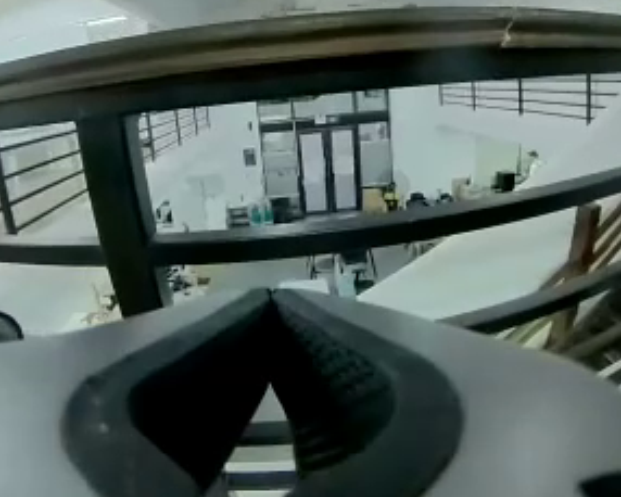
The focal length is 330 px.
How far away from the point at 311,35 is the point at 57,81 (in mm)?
263

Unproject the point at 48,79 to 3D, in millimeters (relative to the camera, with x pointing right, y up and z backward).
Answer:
(-266, 152, -236)

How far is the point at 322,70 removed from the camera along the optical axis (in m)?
0.27

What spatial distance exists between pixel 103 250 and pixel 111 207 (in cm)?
5.9

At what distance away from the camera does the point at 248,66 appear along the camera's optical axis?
0.846 feet

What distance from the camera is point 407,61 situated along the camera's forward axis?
0.28 m

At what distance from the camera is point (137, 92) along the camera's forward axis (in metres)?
0.26

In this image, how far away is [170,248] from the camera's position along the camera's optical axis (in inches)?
13.95

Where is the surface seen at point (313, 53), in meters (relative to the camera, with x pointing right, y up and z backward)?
(0.007, 0.173, -0.258)

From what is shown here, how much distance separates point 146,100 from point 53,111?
0.11 meters

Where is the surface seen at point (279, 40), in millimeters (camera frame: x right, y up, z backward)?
(-25, 183, -249)

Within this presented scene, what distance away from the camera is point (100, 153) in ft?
0.96

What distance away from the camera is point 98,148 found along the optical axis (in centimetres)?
29.0

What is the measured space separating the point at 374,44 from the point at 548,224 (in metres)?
2.68

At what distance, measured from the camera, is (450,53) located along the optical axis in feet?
0.90

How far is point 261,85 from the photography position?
0.27 metres

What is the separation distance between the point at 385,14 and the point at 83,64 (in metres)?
0.30

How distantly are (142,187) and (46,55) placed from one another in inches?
7.02
